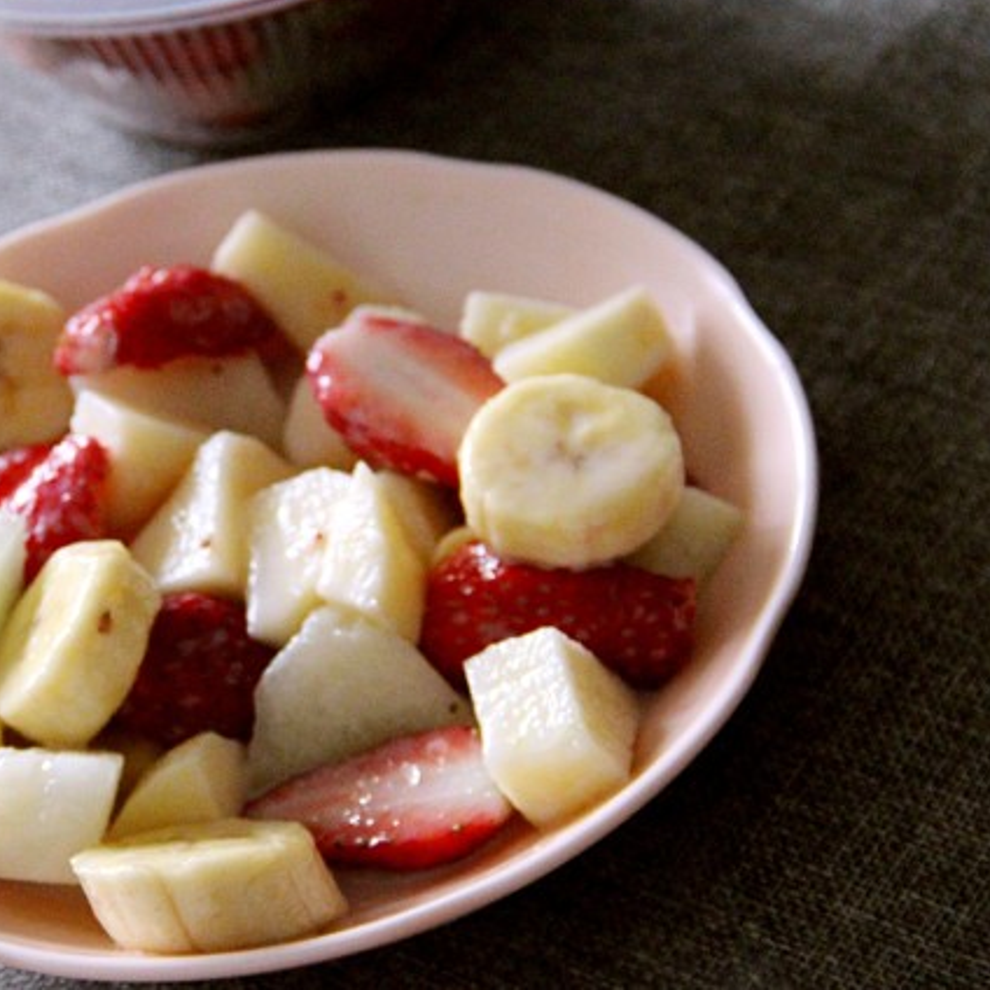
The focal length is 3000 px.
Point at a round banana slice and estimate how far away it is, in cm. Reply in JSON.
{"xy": [568, 470], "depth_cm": 40.8}
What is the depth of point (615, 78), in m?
0.51
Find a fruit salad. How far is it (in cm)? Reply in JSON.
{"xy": [246, 589], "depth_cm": 42.8}
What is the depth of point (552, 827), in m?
0.39
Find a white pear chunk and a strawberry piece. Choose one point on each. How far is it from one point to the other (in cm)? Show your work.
White pear chunk: pixel (342, 696), depth ≈ 40.7 cm
Strawberry piece: pixel (563, 603), depth ≈ 40.7 cm
Difference in the image plane ≈ 3.3 cm
Depth difference = 40.7 - 40.7 = 0.0 cm
Distance = √(difference in the image plane² + depth difference²) = √(3.3² + 0.0²) = 3.3 cm
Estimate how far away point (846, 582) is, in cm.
42.6
